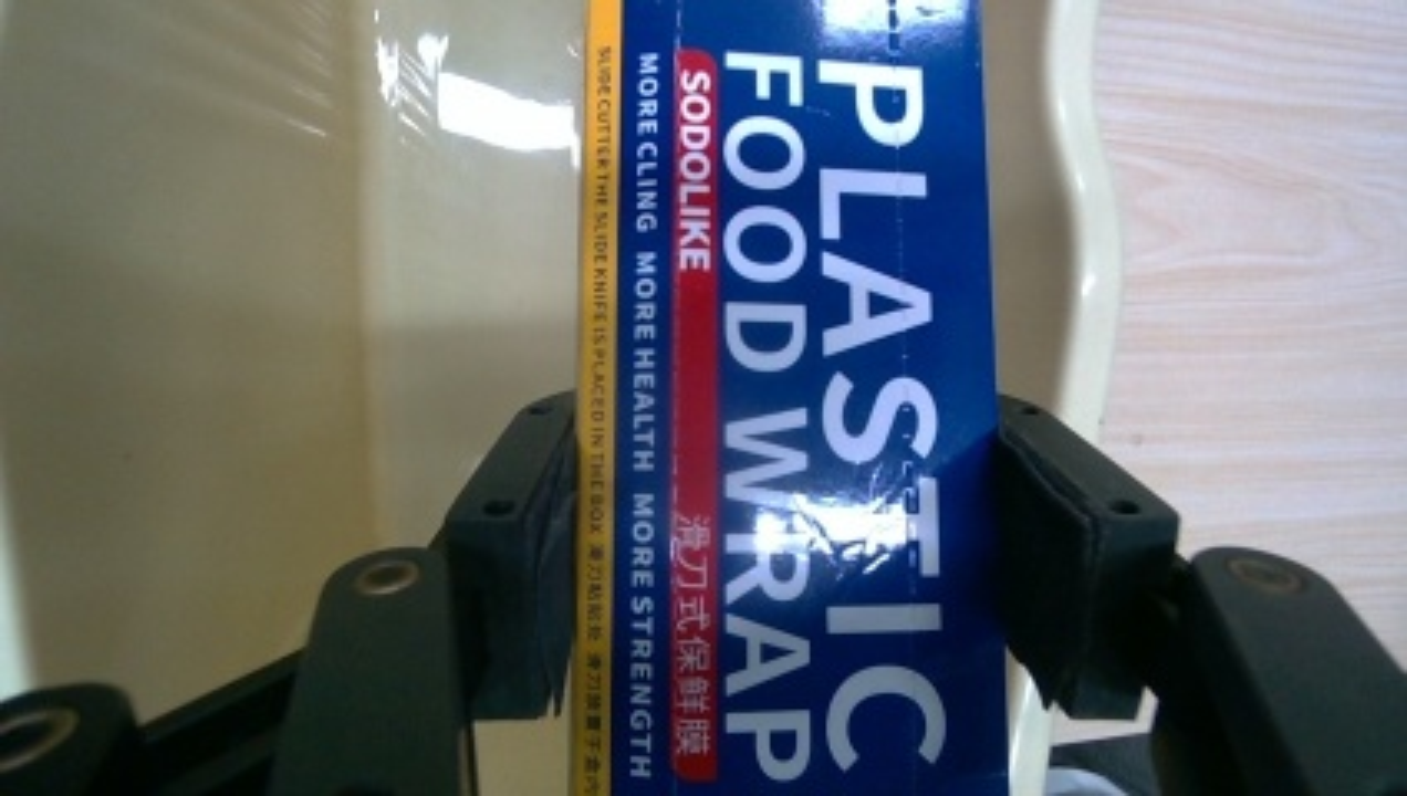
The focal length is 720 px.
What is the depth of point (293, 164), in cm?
17.8
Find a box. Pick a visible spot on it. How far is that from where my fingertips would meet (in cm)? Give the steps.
Where the fingertips would meet: pixel (765, 446), depth ≈ 11.4 cm
Box: pixel (788, 664), depth ≈ 8.5 cm
Forward = object depth − fingertip depth = 8.5 − 11.4 = -2.9 cm
Right of the fingertips ≈ 0.0 cm
Down from the fingertips ≈ 2.4 cm
Distance = √(forward² + right² + down²) = √((-2.9)² + 0.0² + 2.4²) = 3.8 cm
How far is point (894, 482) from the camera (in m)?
0.088
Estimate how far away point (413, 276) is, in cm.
23.4
